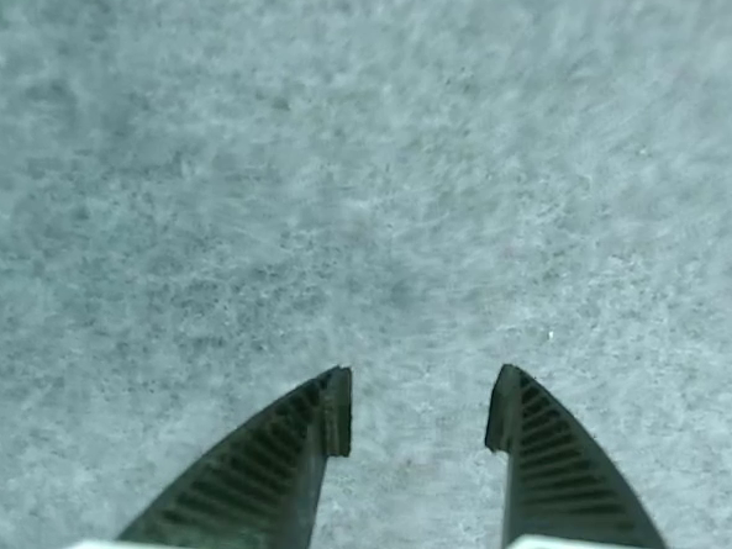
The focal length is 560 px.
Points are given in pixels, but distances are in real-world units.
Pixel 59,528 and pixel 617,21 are eight inches apart.
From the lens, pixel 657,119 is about five inches away.
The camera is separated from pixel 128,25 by six inches.
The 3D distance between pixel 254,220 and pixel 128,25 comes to two inches.
